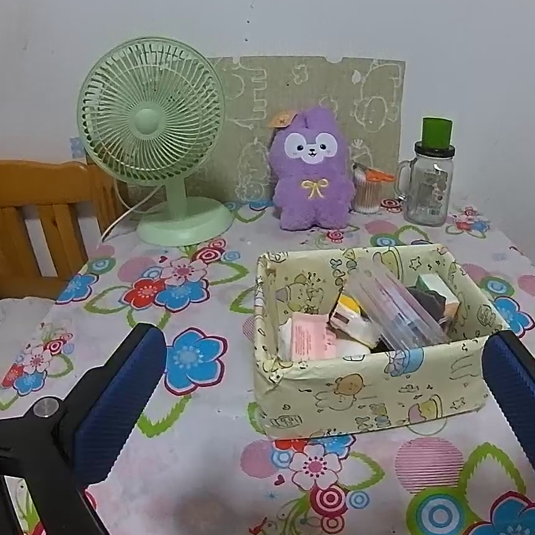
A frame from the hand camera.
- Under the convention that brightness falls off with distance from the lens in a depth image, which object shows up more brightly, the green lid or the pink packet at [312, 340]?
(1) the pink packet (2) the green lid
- (1)
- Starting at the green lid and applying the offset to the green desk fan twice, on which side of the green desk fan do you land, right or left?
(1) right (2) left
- (2)
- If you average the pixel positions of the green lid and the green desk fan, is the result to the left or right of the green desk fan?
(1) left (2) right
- (2)
